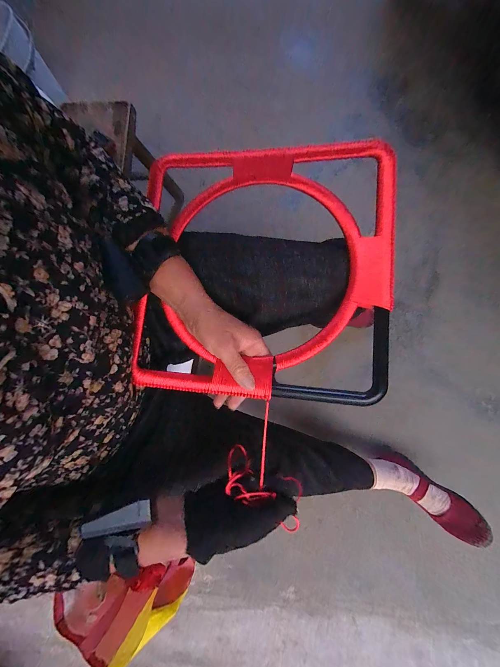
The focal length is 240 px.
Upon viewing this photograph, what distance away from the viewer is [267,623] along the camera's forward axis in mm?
704

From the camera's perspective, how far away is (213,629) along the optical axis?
712 mm

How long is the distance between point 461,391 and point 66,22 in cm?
207.0

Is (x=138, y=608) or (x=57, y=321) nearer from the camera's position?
(x=57, y=321)

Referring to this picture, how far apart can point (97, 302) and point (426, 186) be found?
130.5 cm

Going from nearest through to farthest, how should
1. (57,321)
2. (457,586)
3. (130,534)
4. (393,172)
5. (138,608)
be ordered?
(57,321) < (130,534) < (393,172) < (138,608) < (457,586)

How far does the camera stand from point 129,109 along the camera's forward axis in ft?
1.989

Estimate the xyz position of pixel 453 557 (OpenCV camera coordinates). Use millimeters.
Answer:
(574, 632, 689)

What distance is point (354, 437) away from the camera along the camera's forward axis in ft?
2.538

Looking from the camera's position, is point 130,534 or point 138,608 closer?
point 130,534

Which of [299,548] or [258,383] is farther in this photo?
[299,548]

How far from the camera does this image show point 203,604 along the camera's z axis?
2.320 feet

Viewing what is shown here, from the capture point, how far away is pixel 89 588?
0.558 metres

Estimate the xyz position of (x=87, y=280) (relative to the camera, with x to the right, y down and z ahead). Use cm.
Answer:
(-14.8, -4.8, 22.2)

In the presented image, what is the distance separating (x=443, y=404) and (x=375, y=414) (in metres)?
0.215

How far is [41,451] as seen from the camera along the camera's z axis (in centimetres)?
19.5

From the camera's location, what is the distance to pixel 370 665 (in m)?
0.697

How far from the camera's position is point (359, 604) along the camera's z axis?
70.6 cm

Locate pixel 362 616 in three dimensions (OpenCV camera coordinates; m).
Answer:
(0.325, 0.814, 0.705)

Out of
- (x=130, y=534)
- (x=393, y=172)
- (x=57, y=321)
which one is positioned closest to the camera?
(x=57, y=321)

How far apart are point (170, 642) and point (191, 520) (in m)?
0.807

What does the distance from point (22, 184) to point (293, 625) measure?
3.692ft

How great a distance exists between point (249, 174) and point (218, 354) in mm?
259
